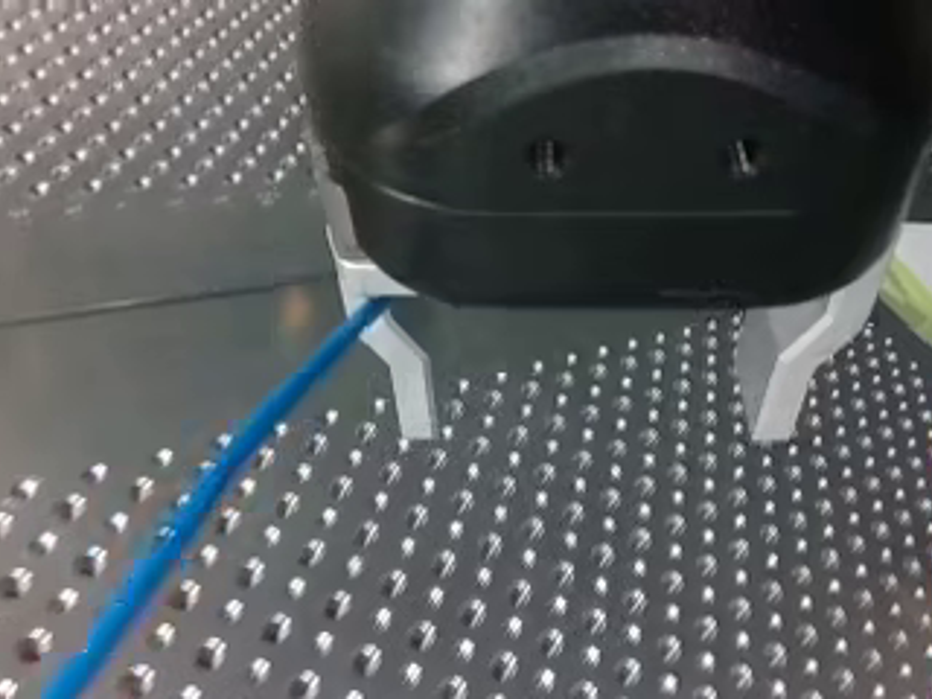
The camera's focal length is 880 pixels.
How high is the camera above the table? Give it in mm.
approximately 249 mm
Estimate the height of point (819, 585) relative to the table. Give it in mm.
approximately 0 mm
